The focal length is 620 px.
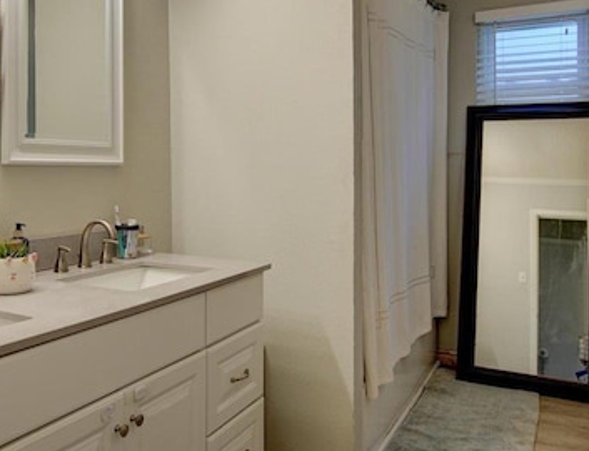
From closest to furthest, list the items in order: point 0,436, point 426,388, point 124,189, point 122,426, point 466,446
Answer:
1. point 0,436
2. point 122,426
3. point 124,189
4. point 466,446
5. point 426,388

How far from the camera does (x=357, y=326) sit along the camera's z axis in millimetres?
2429

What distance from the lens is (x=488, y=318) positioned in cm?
370

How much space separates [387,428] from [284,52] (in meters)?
1.73

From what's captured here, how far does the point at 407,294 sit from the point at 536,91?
1558 mm

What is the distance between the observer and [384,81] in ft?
8.49

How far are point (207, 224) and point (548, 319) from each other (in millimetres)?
2042

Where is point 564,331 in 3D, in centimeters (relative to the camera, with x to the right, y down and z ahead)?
(144, 56, 353)

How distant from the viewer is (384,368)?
2596mm

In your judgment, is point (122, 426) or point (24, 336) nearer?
point (24, 336)

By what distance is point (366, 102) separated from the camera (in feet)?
7.91

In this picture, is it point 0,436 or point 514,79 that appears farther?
point 514,79

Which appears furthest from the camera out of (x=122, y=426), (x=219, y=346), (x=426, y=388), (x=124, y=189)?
(x=426, y=388)

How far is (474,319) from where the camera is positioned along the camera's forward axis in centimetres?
372

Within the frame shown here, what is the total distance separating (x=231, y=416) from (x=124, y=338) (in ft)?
2.13

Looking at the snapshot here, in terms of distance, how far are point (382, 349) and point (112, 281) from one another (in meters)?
1.15

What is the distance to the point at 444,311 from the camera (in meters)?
3.81

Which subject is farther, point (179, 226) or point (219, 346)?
point (179, 226)

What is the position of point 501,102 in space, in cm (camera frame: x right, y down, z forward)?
(121, -73, 372)

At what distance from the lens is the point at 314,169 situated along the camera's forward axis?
239cm

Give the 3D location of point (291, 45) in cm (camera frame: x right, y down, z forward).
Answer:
(-2, -70, 237)

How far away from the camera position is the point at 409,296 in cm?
301

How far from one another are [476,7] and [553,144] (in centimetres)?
93
